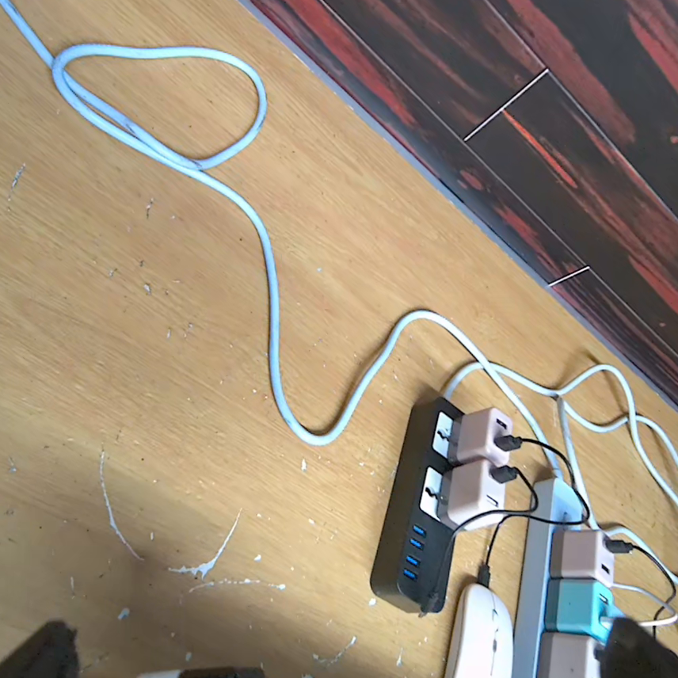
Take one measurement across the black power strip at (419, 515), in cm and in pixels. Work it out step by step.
Physical size ≈ 16.2 cm
Edges: (404, 609), (439, 398)
Size in the image = √((439 − 404)² + (609 − 398)²) = 214 px
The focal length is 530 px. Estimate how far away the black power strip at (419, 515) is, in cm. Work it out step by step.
Depth = focal length × physical size / size in the image = 530 × 16.2 / 214 = 40.1 cm
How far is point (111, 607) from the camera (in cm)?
30.5
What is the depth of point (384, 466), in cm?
44.7
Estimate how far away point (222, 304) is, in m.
0.407
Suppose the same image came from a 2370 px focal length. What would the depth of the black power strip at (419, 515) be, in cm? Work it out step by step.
Depth = focal length × physical size / size in the image = 2370 × 16.2 / 214 = 179.4 cm
